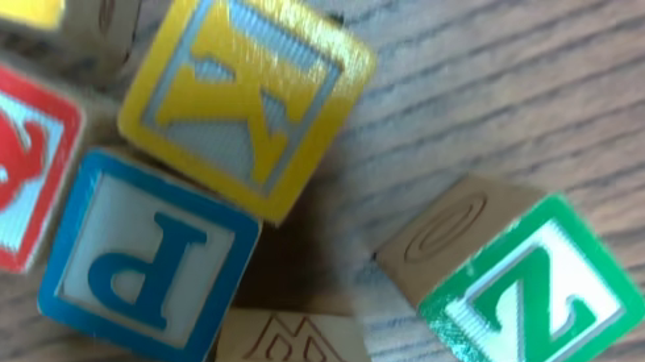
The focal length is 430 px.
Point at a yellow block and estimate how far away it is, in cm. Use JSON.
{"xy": [254, 74], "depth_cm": 6.4}
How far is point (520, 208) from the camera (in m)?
0.073
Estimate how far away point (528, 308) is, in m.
0.074
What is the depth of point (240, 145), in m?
0.067
